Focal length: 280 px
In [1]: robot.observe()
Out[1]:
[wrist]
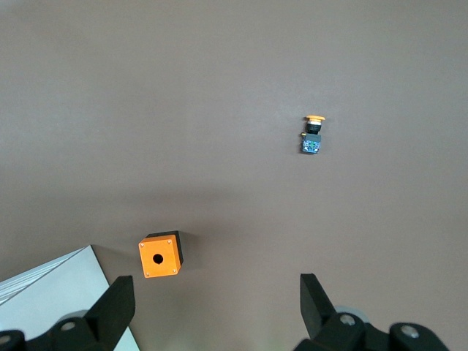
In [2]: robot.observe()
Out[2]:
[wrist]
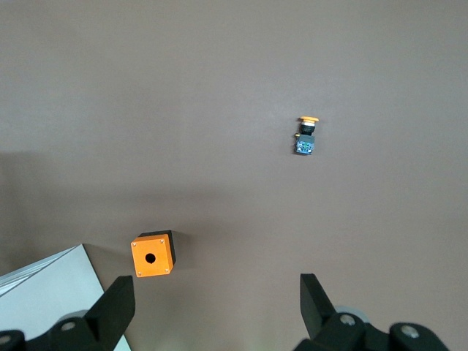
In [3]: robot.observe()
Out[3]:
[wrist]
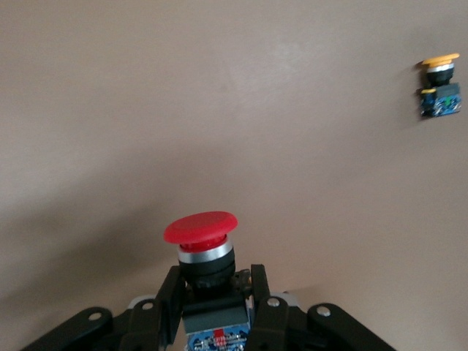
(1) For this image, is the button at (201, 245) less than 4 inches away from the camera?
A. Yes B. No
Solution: B. No
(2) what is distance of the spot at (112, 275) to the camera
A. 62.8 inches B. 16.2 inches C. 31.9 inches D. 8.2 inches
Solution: B. 16.2 inches
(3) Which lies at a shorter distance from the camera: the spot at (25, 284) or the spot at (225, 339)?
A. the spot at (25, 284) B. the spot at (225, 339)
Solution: B. the spot at (225, 339)
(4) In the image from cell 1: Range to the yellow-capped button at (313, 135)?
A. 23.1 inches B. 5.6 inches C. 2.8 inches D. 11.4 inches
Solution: A. 23.1 inches
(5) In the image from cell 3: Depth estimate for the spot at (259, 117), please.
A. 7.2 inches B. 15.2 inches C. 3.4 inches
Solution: B. 15.2 inches
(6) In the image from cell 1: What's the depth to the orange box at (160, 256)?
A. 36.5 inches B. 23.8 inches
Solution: B. 23.8 inches
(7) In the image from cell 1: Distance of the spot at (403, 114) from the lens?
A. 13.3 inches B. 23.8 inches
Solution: B. 23.8 inches
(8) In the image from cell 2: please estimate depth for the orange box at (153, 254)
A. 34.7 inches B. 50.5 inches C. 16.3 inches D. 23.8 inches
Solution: D. 23.8 inches
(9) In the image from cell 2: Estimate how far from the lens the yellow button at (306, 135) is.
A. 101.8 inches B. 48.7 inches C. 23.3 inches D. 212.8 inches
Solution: C. 23.3 inches
